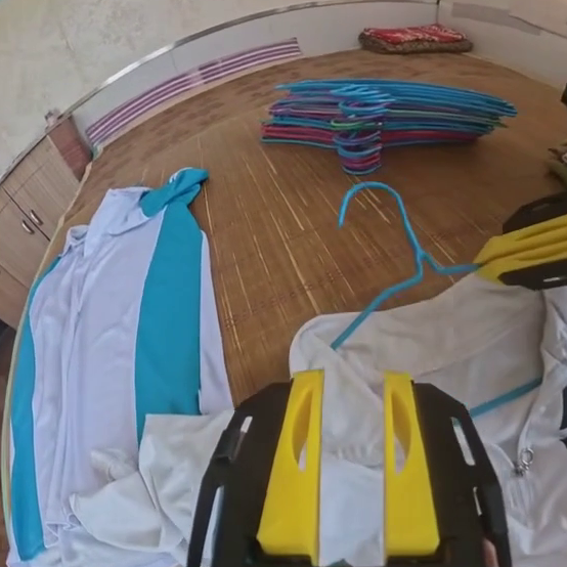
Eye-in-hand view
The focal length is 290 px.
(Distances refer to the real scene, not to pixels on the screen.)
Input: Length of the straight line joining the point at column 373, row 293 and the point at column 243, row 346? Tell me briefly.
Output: 150 millimetres
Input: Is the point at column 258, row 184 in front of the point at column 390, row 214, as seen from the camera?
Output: No.
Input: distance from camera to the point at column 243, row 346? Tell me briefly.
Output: Around 307 millimetres.
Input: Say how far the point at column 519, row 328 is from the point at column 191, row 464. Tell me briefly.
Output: Close to 319 millimetres.
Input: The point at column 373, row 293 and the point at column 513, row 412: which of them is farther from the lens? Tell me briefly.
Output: It would be the point at column 373, row 293.
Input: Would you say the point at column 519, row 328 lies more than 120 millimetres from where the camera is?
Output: Yes.
